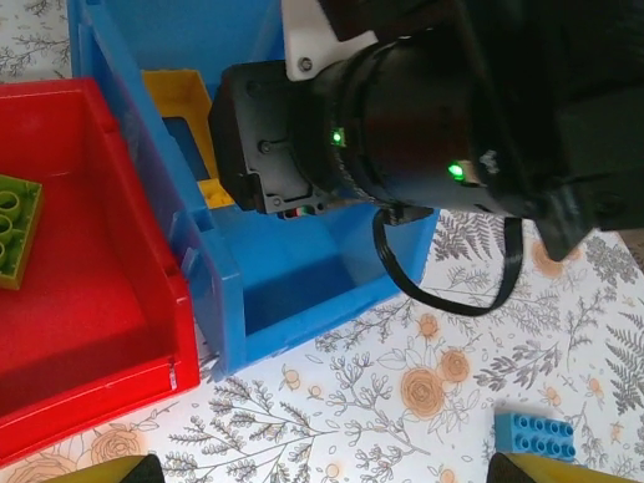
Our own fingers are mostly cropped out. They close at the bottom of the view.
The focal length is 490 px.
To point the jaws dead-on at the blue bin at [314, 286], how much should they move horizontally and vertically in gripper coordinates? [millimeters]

left 6, then down 80

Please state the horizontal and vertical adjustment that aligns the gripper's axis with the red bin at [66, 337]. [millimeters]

left 153, then down 75

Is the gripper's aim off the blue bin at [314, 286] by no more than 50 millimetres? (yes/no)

no

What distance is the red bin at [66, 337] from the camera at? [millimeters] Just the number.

289

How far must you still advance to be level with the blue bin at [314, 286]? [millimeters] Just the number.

265

